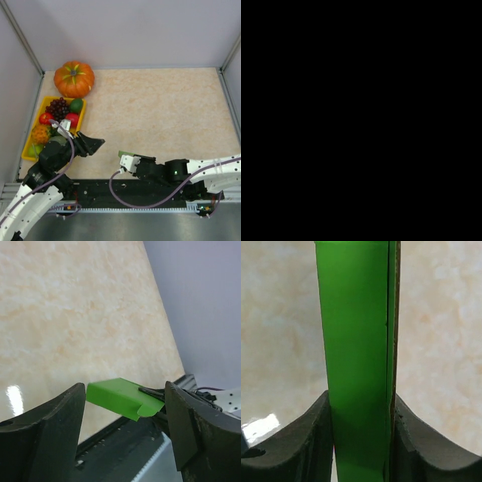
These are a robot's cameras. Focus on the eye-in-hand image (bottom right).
Q: Depth reading at the narrow green sleeve seen at (355, 362)? Use mm.
A: About 107 mm.
